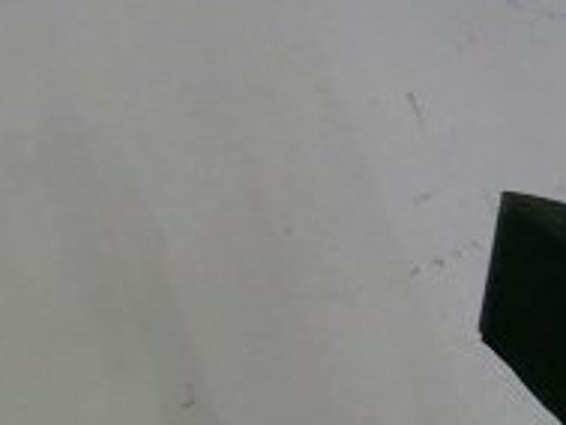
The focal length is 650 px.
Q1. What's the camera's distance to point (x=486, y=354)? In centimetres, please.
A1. 28.5

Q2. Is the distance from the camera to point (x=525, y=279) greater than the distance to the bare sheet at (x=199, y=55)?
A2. No.

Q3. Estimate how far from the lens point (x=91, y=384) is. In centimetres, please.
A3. 24.3

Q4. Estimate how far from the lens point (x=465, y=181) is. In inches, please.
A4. 11.7

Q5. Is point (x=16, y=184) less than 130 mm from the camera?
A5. No.

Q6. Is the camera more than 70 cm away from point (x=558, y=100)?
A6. No.

